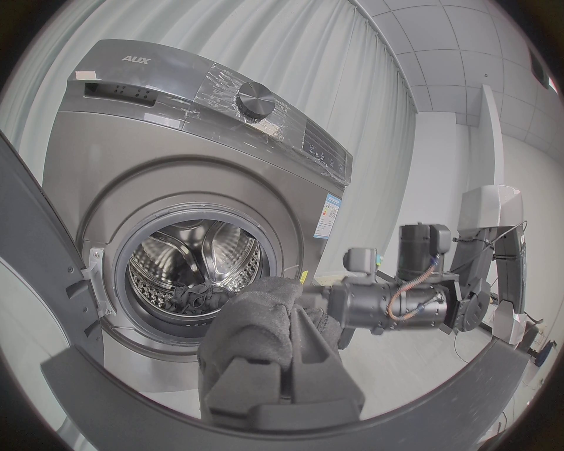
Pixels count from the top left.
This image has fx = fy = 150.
**What's the difference between how far pixel (400,186) is and how far pixel (212,311) is from the camera?**
about 1387 millimetres

**Farther one, pixel (393,163) or pixel (217,235)?**
pixel (393,163)

**Which of pixel (184,261) and pixel (274,104) is at the greater distance from the camera?**
pixel (184,261)

**I'd like to know the distance between pixel (393,163) and pixel (217,235).**
about 1963 millimetres

**Camera-to-pixel (184,233) range?**
about 460 millimetres

**What is the direct line distance between pixel (184,233) and pixel (274,104)?**
about 461 millimetres

